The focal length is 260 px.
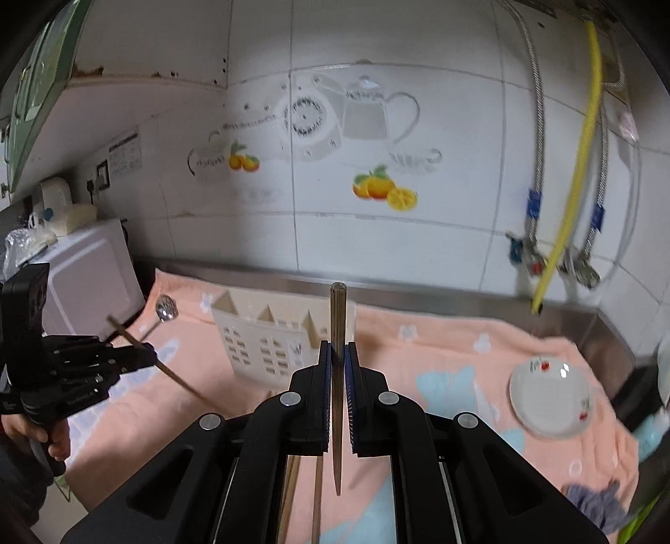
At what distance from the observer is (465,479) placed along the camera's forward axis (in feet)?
0.145

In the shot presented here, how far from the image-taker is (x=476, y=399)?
0.337 m

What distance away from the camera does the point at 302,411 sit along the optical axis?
0.075 meters

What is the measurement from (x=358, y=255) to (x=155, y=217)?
494 mm

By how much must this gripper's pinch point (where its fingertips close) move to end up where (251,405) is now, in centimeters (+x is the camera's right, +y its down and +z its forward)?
(-12.6, 14.5, 21.5)

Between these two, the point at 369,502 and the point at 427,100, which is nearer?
the point at 369,502

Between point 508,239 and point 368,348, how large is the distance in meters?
0.310

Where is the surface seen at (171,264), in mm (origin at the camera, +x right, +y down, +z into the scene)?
(-387, -49, 527)

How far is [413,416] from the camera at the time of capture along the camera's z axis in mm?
67

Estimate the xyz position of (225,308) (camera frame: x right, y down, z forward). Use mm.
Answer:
(-158, 34, 352)

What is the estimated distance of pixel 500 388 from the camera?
1.128 feet

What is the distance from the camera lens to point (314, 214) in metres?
0.415

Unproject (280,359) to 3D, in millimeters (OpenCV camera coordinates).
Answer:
(-70, 97, 323)

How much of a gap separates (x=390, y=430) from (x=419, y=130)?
1.232 feet

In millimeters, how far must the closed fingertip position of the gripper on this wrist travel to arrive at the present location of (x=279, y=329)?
178

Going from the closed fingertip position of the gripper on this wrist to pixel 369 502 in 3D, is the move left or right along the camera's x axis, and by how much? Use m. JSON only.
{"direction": "right", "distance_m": 0.040}

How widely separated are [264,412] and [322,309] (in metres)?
0.275

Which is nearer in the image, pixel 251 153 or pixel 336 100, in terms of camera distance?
pixel 336 100

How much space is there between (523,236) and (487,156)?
143mm

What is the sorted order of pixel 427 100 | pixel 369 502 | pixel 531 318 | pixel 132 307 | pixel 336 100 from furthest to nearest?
pixel 132 307
pixel 531 318
pixel 336 100
pixel 427 100
pixel 369 502

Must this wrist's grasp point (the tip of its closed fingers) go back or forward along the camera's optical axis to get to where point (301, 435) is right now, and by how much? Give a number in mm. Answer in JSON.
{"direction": "back", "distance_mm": 64}

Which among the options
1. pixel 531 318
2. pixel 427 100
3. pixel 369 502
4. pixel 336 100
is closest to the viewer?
pixel 369 502

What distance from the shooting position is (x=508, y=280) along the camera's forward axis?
37.9 centimetres

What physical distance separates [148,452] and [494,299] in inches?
23.72

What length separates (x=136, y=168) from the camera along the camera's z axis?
17.66 inches

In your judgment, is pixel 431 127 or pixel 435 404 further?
pixel 435 404

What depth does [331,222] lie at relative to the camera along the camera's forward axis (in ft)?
1.362
